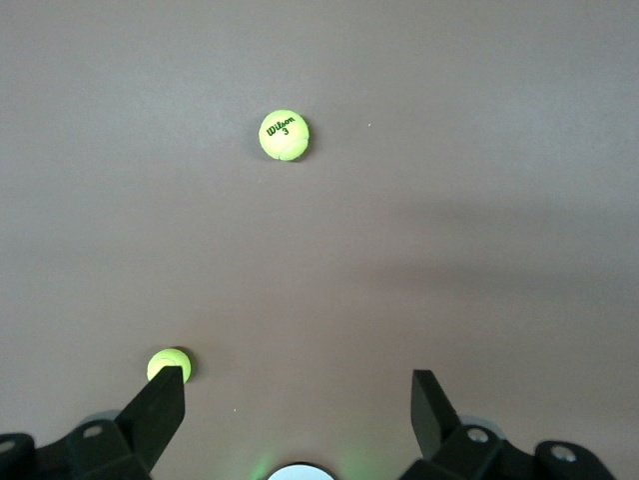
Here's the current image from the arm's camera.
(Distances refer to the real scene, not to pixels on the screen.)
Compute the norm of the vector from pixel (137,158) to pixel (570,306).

720 mm.

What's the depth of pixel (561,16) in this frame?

525 mm.

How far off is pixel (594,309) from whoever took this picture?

614 mm.

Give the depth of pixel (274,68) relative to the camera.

555 mm.

